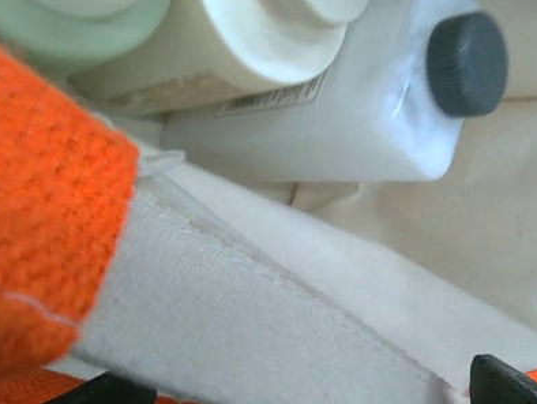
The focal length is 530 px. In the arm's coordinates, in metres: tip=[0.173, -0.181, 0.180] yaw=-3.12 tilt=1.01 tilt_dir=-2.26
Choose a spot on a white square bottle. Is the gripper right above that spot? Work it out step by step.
White square bottle: pixel (361, 96)
Going straight down, the gripper lands at: (311, 366)
Error right in the image ≈ 0.045 m
Error up in the image ≈ 0.082 m
Image right, in the arm's axes = (cos(yaw), sin(yaw)) = (cos(-3.12), sin(-3.12)) = (-1.000, -0.022)
Image up, in the arm's axes = (-sin(yaw), cos(yaw)) = (0.022, -1.000)
Move = error right × image right + error up × image up = 0.045 × (-1.000, -0.022) + 0.082 × (0.022, -1.000) = (-0.043, -0.083) m
Target = tip + move = (0.173, -0.181) + (-0.043, -0.083) = (0.130, -0.264) m
Length of the move = √((-0.043)² + (-0.083)²) = 0.093 m
Lined up (within 0.02 m)? 0.093 ≥ 0.02, so no
